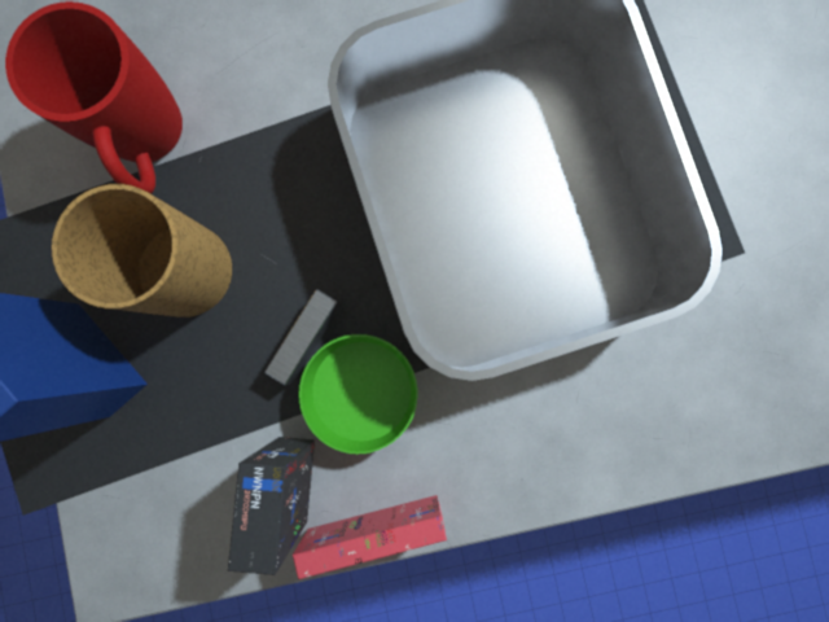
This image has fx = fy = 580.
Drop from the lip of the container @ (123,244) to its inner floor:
10 cm
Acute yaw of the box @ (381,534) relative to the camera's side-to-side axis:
14°
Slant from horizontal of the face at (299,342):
1°
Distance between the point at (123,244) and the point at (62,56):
12 cm
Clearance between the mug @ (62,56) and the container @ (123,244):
1 cm
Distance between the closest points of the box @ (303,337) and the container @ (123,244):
6 cm
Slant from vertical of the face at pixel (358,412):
90°
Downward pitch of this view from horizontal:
86°
